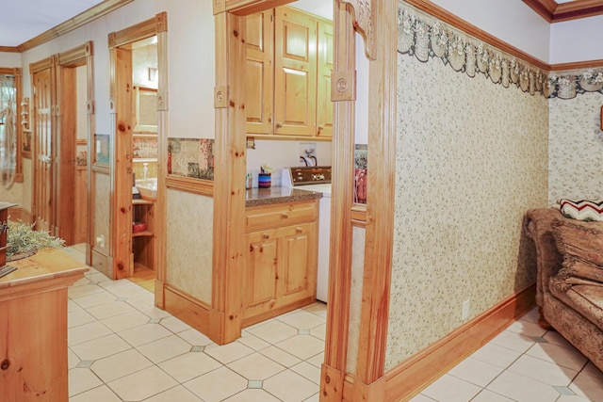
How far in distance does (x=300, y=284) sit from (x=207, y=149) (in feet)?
4.21

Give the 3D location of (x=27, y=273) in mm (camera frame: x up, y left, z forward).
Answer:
(-231, 871, 1468)

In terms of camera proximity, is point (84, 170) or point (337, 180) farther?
point (84, 170)

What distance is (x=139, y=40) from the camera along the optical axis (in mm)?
3719

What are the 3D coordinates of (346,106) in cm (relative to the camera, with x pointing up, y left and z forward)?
(43, -21, 212)

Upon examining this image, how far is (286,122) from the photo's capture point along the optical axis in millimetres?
3676

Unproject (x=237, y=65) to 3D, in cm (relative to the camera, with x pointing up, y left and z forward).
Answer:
(84, 39, 286)

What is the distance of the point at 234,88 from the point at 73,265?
161 cm

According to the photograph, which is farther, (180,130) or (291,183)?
(291,183)

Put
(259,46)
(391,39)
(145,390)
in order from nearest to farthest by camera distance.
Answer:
1. (391,39)
2. (145,390)
3. (259,46)

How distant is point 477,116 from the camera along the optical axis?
278cm

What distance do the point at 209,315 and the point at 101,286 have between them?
154 cm

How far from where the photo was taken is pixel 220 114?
113 inches

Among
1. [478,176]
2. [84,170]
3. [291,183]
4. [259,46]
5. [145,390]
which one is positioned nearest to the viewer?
[145,390]

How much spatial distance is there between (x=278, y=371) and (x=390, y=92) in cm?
165

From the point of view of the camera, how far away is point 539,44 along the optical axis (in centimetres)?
360

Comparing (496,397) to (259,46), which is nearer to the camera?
(496,397)

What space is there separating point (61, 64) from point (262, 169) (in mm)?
2778

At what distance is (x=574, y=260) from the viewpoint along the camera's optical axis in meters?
2.91

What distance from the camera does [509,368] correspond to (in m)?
2.73

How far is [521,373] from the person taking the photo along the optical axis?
2.68 meters

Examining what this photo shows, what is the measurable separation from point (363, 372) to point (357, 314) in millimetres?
259

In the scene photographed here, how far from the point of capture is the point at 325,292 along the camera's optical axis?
371 centimetres
